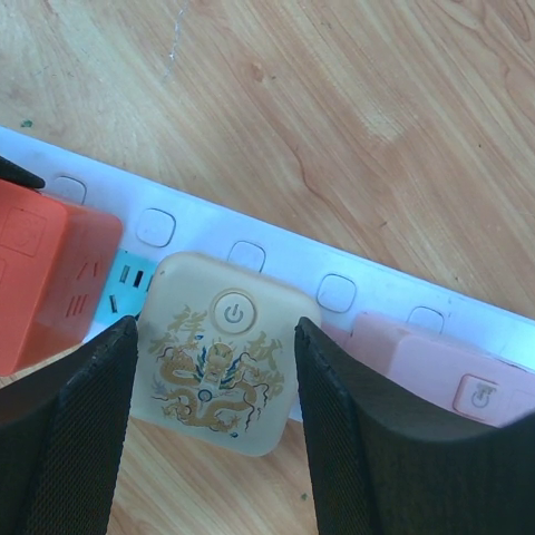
Was the camera aimed too far left to have the long white power strip centred?
a) no
b) yes
a
Left or right: which direction should I push the long white power strip to widen its gap from the photo's centre line?
a) right
b) left
b
